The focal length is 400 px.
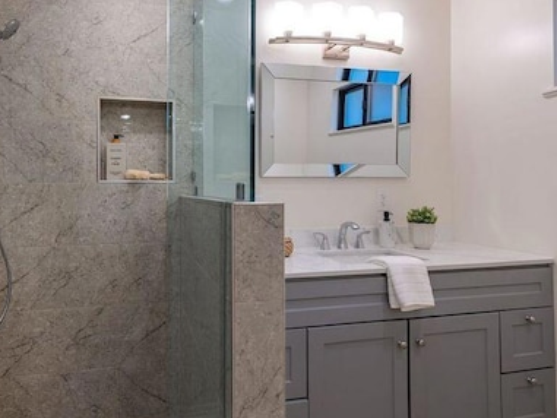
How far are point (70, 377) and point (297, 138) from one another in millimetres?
1725

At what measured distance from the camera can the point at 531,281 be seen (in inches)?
82.4

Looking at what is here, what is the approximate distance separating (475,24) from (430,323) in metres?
1.74

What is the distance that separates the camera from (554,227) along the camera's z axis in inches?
83.6

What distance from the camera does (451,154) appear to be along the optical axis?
2661 millimetres

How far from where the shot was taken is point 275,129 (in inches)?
87.9

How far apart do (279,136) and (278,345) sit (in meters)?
1.44

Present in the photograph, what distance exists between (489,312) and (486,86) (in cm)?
125

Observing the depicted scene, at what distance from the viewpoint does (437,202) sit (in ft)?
8.64

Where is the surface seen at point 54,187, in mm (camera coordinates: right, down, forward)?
(-1097, -104, 1780)

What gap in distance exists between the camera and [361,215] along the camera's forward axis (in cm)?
246

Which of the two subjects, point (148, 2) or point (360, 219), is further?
point (360, 219)

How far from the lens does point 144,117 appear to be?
1.98 m

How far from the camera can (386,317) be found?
1.81 metres

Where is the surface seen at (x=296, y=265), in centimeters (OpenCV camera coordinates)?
(6, 25, 181)

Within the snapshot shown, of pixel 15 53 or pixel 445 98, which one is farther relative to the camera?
pixel 445 98

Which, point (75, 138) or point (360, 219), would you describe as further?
point (360, 219)

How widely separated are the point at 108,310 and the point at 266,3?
1.87 m

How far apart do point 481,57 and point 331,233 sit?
1.31m

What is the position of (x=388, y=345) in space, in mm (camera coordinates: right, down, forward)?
(439, 571, 1807)

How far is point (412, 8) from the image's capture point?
8.33 feet
